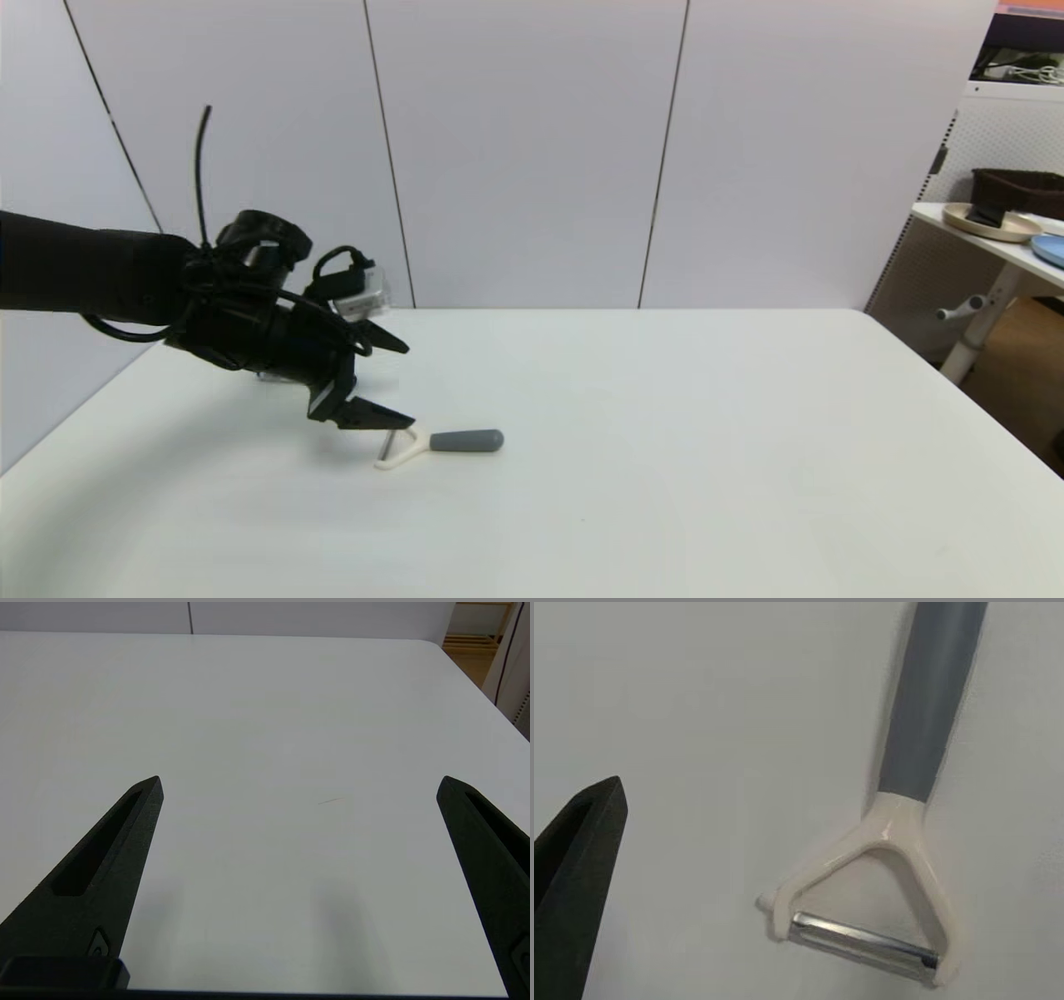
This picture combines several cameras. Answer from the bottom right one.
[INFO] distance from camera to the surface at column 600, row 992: 0.226 m
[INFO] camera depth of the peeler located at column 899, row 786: 0.202 m
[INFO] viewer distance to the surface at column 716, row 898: 0.224 m
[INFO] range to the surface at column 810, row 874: 0.214 m
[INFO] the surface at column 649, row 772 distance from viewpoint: 0.237 m
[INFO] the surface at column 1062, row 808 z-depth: 0.207 m
